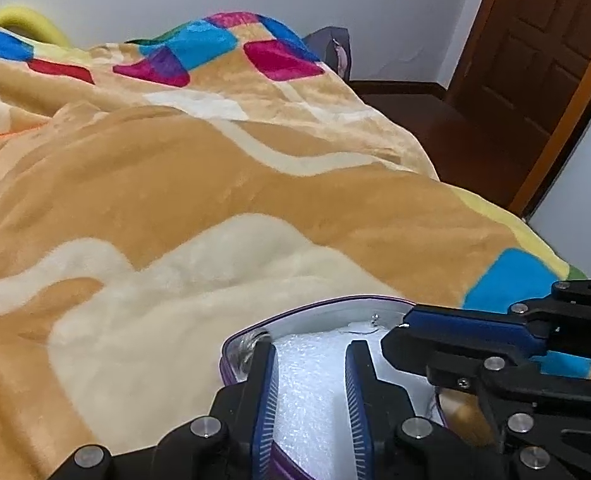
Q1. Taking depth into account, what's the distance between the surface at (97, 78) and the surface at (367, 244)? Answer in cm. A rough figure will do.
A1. My estimate is 47 cm.

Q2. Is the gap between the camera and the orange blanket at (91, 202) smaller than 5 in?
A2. nope

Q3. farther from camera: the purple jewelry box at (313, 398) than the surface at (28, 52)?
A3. nope

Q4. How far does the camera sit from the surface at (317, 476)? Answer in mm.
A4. Its depth is about 112 mm.

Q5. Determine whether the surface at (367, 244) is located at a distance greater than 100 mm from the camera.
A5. yep

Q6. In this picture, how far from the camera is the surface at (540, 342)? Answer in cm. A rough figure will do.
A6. It's about 11 cm away.

